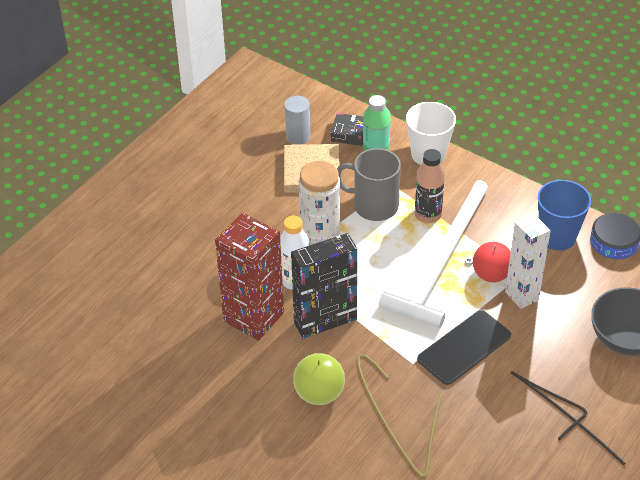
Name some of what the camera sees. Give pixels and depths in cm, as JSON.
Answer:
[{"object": "can", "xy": [615, 236], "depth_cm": 233.1}, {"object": "box", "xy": [347, 129], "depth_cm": 253.6}]

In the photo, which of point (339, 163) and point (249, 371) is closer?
point (249, 371)

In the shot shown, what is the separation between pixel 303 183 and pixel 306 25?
1.997 metres

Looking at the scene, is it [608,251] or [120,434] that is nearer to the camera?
[120,434]

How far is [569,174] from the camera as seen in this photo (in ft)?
12.250

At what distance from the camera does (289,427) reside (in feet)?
6.937

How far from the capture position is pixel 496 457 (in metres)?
2.072

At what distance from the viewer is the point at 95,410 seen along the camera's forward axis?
2.141 metres

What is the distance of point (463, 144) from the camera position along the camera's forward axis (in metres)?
3.820

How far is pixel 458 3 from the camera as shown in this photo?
4253 millimetres

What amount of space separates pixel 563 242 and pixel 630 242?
11.3cm

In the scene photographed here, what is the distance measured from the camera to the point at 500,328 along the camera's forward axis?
2.232 m

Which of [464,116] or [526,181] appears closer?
[526,181]

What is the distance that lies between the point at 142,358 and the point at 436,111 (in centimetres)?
72.3

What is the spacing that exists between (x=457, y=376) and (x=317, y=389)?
23.7cm

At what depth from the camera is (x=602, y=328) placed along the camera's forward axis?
2.225m

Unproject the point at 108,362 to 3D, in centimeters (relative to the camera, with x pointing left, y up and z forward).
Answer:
(34.5, -20.0, 220.5)

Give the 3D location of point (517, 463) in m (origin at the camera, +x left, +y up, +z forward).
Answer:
(-0.302, -0.342, 2.065)
